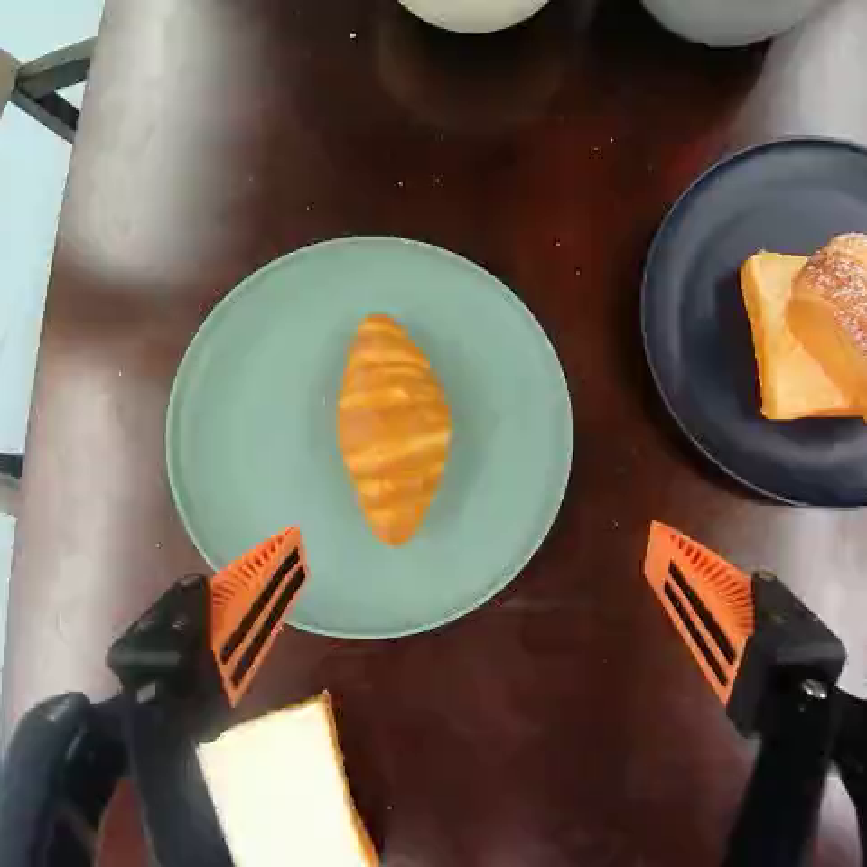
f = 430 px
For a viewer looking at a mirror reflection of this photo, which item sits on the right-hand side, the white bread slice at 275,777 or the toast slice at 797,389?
The white bread slice
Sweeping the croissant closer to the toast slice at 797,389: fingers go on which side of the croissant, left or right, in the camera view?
Left
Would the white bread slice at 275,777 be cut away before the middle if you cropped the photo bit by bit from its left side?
Yes
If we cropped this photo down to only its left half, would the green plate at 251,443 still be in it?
Yes
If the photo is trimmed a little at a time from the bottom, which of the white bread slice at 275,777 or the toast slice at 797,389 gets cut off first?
The white bread slice
